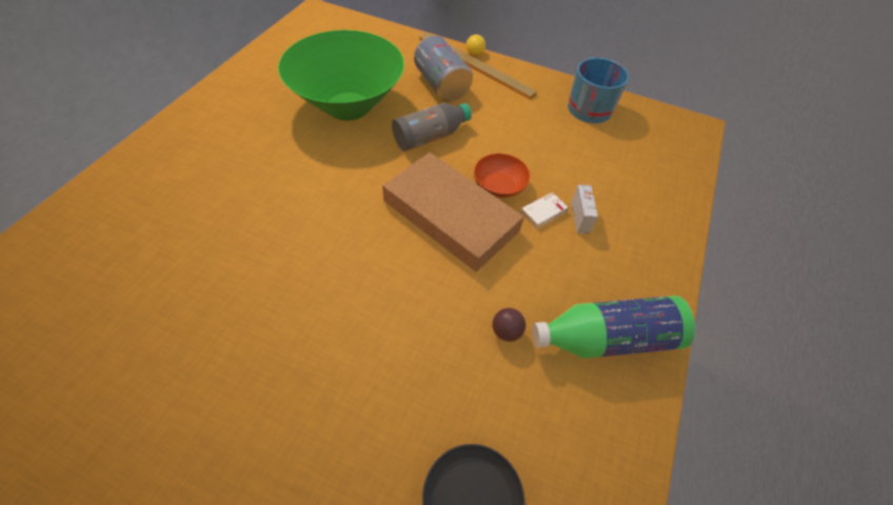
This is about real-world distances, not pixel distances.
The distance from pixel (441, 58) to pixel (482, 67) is 12.9 centimeters.
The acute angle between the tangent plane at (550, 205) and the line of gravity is 90 degrees.
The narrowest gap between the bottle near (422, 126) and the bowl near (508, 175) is 8.2 centimeters.
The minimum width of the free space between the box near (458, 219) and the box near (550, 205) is 2.4 centimeters.
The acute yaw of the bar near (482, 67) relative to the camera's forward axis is 53 degrees.
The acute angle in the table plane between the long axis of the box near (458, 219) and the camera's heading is 52 degrees.
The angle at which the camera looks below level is 55 degrees.
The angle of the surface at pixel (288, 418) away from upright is 90 degrees.
